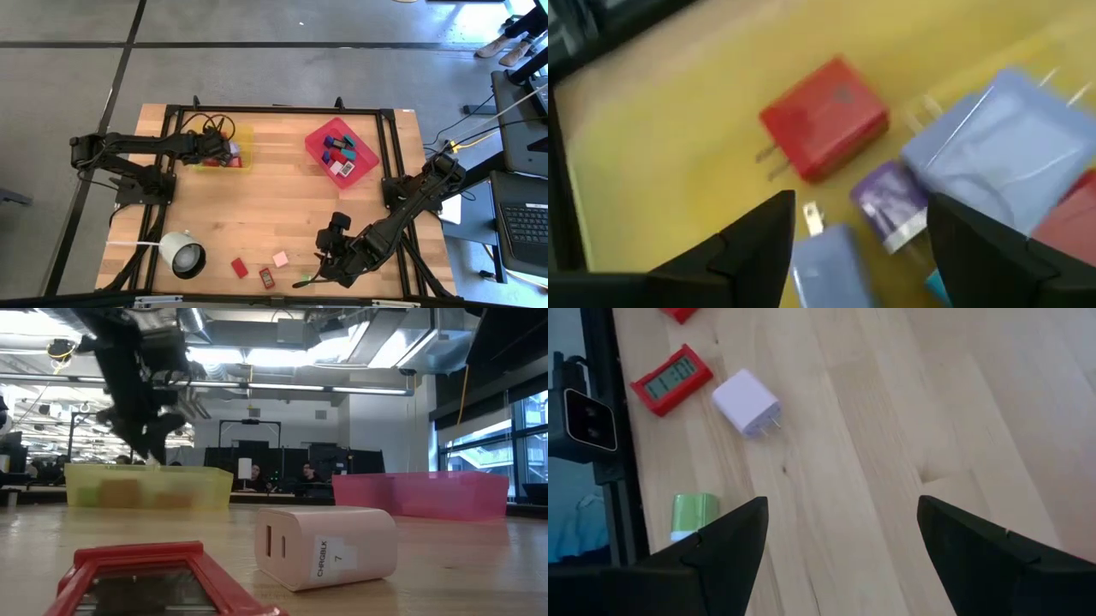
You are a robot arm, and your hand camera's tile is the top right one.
Looking at the red plug block at [825, 133], how wide is it? Round it.
Around 0.05 m.
Quick one: depth of the red plug block at [825, 133]? Round it.
Around 0.18 m.
